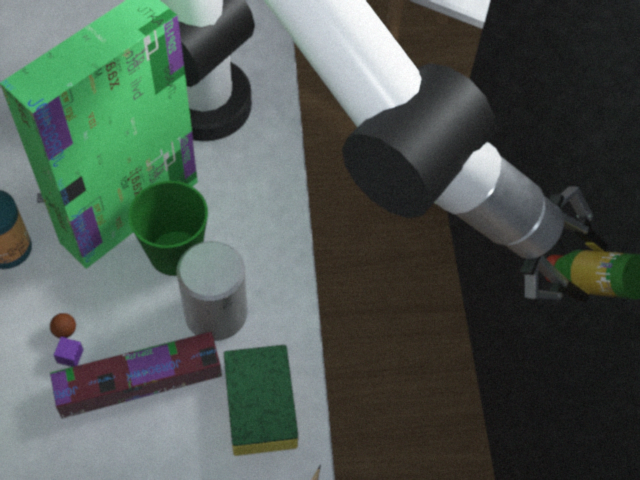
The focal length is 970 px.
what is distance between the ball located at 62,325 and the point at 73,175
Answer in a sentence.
Measured in 3D, the distance from the ball located at 62,325 to the point at 73,175 is 0.184 metres.
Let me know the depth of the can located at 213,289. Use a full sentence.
The distance between the camera and the can located at 213,289 comes out to 1.038 metres.
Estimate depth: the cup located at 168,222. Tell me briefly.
The cup located at 168,222 sits 1.181 metres from the camera.
